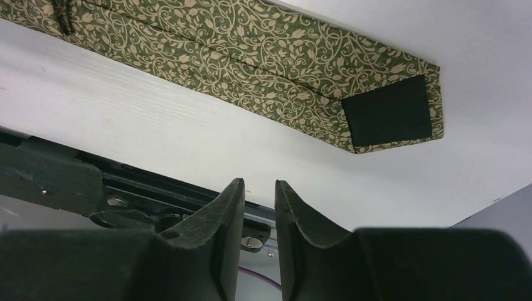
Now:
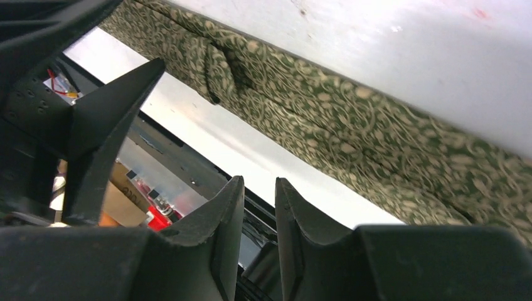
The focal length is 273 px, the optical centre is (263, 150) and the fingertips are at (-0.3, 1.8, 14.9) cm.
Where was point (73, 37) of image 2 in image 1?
out of view
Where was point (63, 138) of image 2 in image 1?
out of view
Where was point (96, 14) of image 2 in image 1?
out of view
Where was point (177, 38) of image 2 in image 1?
out of view
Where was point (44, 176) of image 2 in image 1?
out of view
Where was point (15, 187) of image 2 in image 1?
out of view
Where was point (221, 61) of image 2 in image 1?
out of view
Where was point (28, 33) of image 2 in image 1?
out of view
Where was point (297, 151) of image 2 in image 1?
[169, 74]
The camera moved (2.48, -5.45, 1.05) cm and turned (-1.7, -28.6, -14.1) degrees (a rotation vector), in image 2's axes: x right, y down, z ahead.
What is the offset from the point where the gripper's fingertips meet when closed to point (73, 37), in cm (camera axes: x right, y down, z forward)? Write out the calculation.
In image 1: out of view, so can't triangulate
Depth by eye ≈ 13.8 cm
Right of the camera ≈ -9.8 cm
Down from the camera ≈ -5.8 cm
From the fingertips = (right, down, depth) - fingertips = (-9.8, -5.8, 13.8) - (-0.3, 1.8, 14.9) = (-9.5, -7.6, -1.1) cm
Would the fingertips close on that exact spot? no
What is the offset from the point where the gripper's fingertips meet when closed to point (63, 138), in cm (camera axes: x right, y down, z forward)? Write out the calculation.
In image 1: out of view, so can't triangulate
Depth by eye ≈ 17.6 cm
Right of the camera ≈ -13.1 cm
Down from the camera ≈ -0.7 cm
From the fingertips = (right, down, depth) - fingertips = (-13.1, -0.7, 17.6) - (-0.3, 1.8, 14.9) = (-12.8, -2.5, 2.7) cm
Would the fingertips close on that exact spot? no
